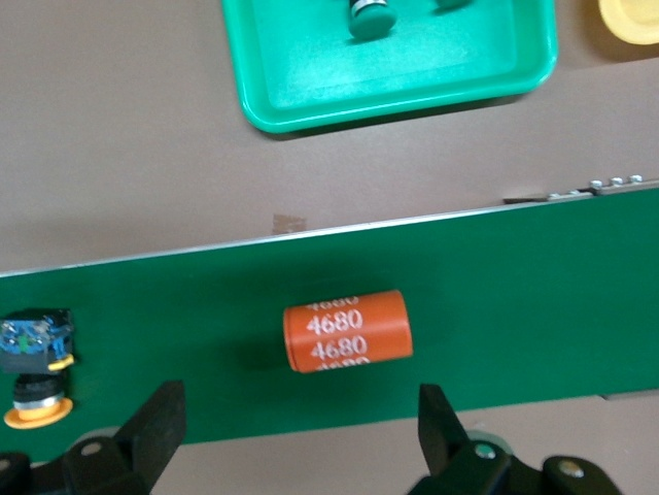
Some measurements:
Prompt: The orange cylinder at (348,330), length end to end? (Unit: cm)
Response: 7.6 cm end to end.

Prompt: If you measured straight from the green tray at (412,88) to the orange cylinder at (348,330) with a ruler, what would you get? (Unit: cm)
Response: The distance is about 21.6 cm.

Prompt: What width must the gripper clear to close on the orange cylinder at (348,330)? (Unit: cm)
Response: My estimate is 4.1 cm.

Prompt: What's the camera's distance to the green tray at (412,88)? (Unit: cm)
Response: It's roughly 33.4 cm from the lens.

